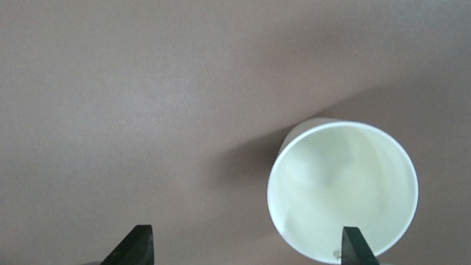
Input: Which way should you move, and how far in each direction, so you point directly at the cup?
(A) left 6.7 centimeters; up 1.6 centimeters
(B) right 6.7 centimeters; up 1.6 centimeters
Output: B
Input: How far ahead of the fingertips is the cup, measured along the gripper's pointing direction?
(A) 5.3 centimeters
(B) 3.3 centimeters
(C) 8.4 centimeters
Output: C
